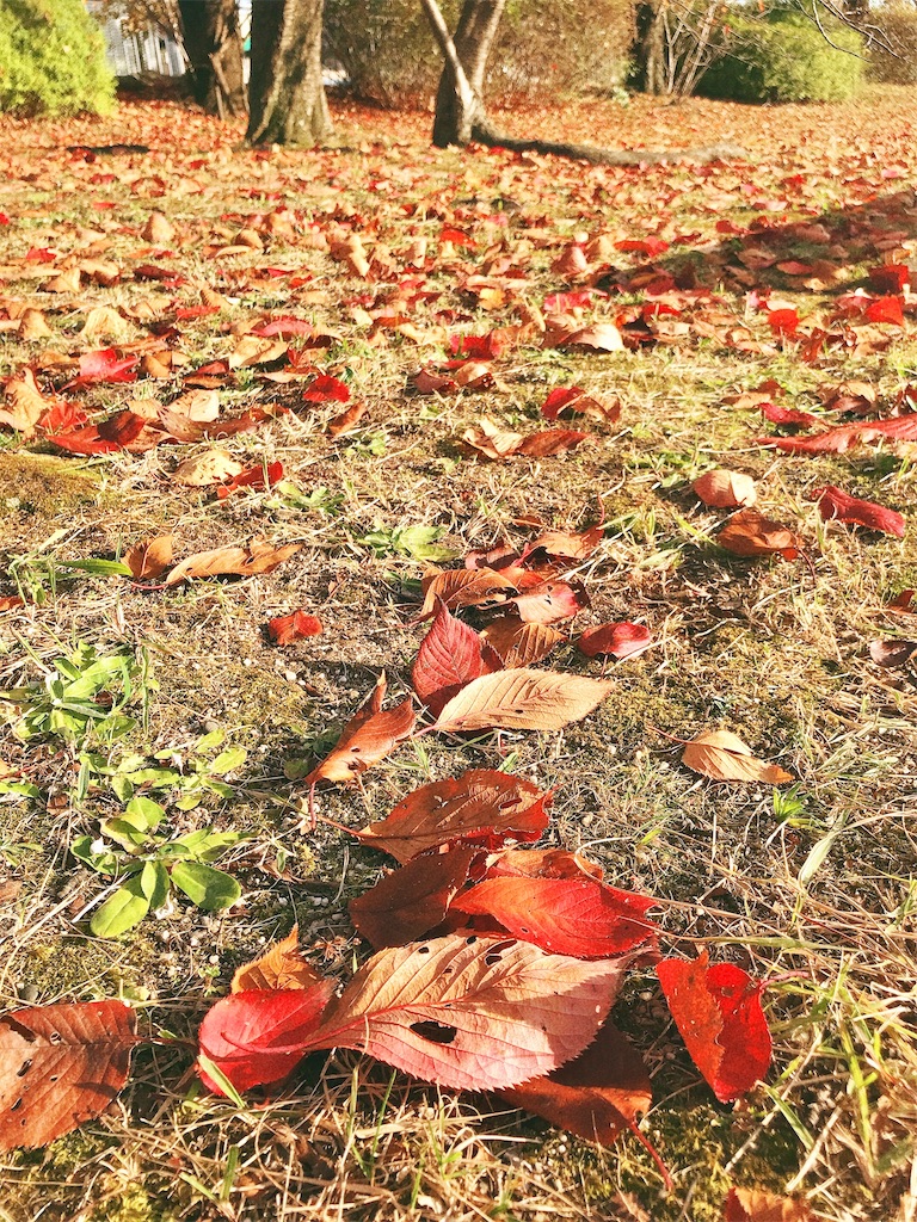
The real-world width of the large brown leaf near (471,1011) is close to 5.4 cm.
A ruler laid along the brown dry leaf near (522,702) would read about 8.2 cm.
The camera is separated from the brown dry leaf near (522,702) by 59.1 cm.
In terms of distance to the camera, between the clump of leaves near (154,866) and the large brown leaf near (471,1011) the larger belongs to the clump of leaves.
